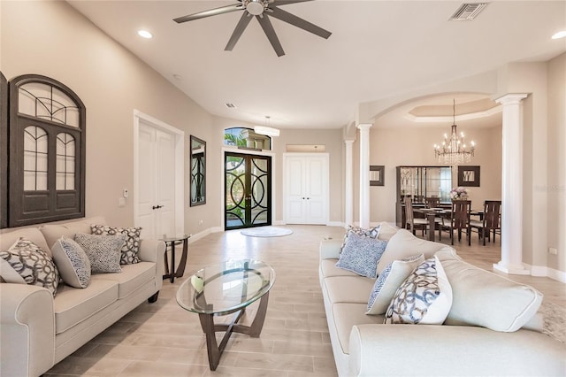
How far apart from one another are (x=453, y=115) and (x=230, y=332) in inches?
315

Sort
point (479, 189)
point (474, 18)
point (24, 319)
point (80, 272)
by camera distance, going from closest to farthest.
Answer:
1. point (24, 319)
2. point (80, 272)
3. point (474, 18)
4. point (479, 189)

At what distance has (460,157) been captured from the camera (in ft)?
21.2

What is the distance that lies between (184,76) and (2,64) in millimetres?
2555

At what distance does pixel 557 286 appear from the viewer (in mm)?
3377

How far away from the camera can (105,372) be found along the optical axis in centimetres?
178

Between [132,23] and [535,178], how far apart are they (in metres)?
5.76

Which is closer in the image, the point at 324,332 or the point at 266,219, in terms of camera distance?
the point at 324,332

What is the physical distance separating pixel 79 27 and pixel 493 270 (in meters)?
6.41

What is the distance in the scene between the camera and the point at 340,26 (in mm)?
2928

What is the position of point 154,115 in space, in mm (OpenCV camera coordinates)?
(-2127, -1206, 4227)

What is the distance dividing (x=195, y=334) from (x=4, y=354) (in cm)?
119

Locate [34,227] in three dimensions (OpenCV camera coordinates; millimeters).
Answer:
(-2182, 345, 2240)

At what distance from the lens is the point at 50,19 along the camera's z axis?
2.49m

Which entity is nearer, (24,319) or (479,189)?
(24,319)

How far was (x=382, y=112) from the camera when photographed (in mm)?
5406

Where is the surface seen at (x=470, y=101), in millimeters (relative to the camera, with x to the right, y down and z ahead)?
(5054, -2343, 6875)

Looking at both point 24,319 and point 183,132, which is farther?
point 183,132

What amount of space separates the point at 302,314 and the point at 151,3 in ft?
11.5

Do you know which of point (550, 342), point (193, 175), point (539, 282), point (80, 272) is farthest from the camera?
point (193, 175)

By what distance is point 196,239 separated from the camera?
593cm

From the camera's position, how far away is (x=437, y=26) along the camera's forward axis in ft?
9.57

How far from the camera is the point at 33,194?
2.31m
